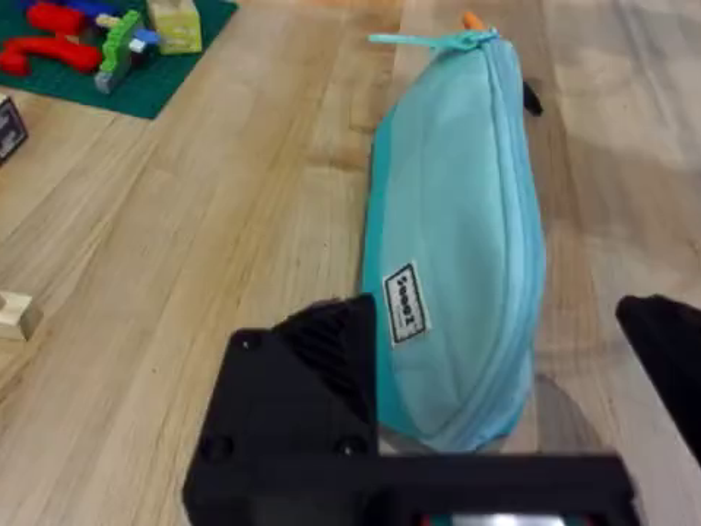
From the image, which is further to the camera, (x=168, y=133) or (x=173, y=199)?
(x=168, y=133)

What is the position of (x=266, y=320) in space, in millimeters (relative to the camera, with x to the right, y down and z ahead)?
(-42, 29, 268)

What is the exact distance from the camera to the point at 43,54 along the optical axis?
0.368m

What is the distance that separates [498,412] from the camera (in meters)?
0.211

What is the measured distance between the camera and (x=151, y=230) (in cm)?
29.6

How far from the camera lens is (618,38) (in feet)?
1.637

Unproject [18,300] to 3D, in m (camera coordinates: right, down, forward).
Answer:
(-0.147, 0.017, 0.244)

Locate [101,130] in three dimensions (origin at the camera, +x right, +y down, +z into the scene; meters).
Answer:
(-0.155, -0.082, 0.341)

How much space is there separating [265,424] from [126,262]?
0.200m

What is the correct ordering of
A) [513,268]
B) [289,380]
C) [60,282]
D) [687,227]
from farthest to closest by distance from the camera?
1. [687,227]
2. [60,282]
3. [513,268]
4. [289,380]

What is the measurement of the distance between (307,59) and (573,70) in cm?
22.9

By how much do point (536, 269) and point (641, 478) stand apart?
0.129 m

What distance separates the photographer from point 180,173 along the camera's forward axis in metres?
0.326

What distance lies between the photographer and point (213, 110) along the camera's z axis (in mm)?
365

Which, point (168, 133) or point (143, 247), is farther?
point (168, 133)

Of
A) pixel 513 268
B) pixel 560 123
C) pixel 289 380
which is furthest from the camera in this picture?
pixel 560 123

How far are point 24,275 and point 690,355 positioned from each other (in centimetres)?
28.5

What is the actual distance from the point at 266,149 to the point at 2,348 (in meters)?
0.181

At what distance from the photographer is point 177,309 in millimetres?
267

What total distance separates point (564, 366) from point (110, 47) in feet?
1.097

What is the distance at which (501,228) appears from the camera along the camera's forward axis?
0.629ft

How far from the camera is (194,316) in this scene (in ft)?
0.872

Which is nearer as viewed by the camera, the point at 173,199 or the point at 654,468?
the point at 654,468
